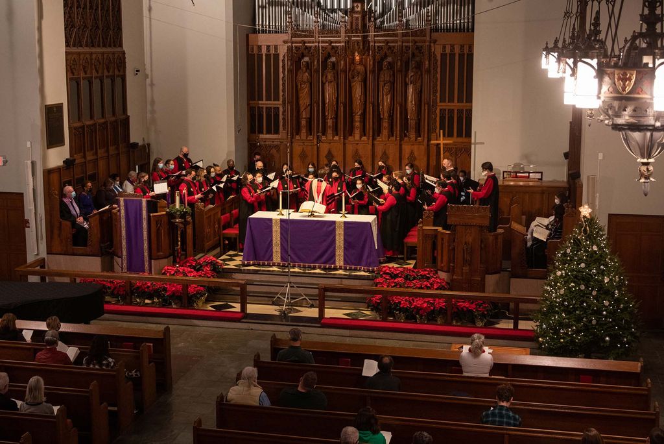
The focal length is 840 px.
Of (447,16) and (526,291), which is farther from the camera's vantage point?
(447,16)

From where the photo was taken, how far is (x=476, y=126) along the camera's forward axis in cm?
1889

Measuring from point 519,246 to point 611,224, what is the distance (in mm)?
1495

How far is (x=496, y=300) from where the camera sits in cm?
1241

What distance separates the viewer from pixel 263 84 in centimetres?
2080

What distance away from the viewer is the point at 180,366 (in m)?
11.6

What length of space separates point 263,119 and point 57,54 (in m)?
6.20

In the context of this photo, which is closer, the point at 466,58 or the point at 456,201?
the point at 456,201

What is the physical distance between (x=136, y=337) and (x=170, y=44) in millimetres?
10937

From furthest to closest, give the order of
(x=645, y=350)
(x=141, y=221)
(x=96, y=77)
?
(x=96, y=77) → (x=141, y=221) → (x=645, y=350)

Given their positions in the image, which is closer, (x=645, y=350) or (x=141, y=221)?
(x=645, y=350)

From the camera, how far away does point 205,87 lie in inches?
792

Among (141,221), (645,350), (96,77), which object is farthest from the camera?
(96,77)

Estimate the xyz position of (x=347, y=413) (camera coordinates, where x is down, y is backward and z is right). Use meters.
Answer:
(1.82, -8.02, 0.15)

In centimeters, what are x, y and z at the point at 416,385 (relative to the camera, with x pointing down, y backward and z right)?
(178, -919, 93)

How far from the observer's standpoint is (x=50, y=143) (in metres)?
15.6

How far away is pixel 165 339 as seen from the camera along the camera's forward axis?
1059cm

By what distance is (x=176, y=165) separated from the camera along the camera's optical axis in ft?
61.7

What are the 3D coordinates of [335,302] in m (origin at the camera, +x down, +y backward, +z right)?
(1.35, -14.09, 0.06)

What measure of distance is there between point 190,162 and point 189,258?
4.49m

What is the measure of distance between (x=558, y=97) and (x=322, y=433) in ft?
40.8

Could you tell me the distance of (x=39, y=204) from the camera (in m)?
15.3

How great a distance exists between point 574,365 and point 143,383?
16.6 feet
